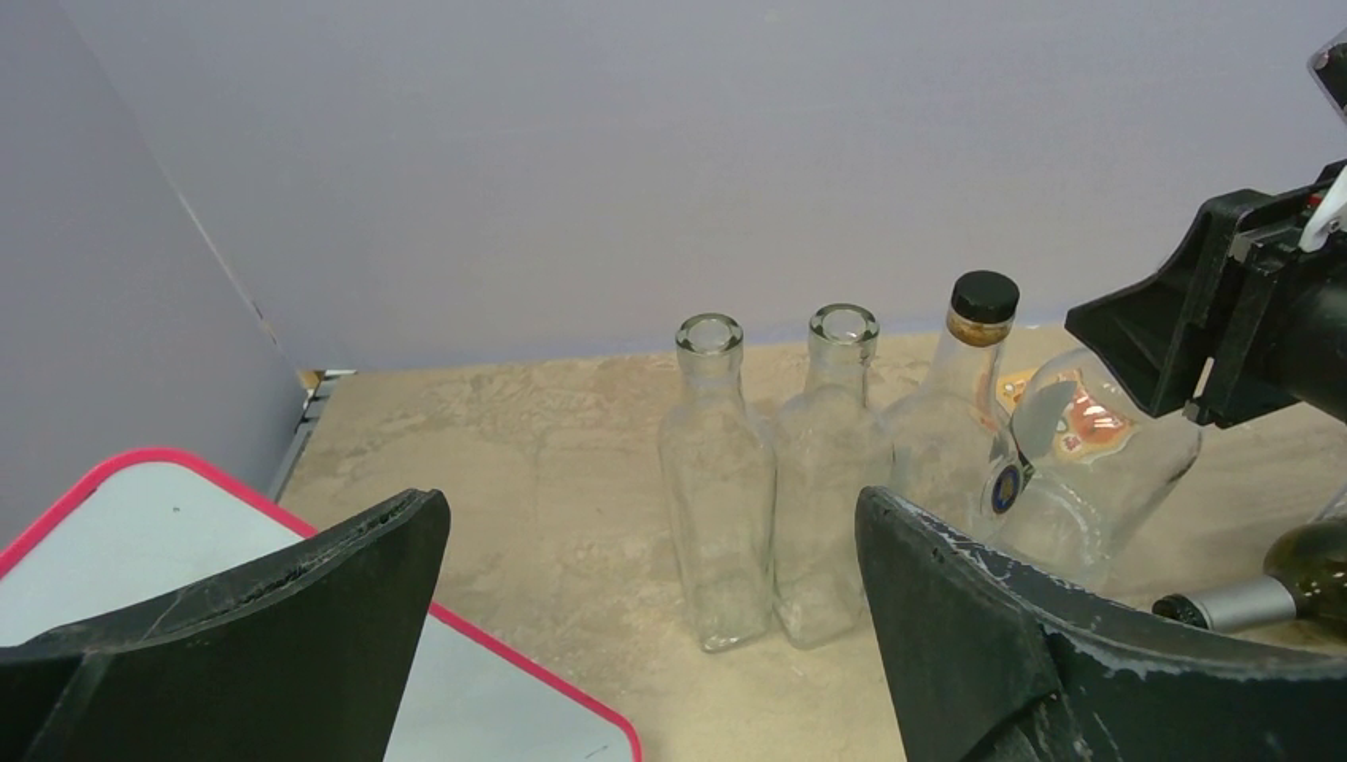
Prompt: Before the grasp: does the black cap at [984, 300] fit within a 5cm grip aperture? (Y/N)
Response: Y

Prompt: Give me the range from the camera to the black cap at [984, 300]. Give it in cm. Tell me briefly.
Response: Looks like 30.7cm.

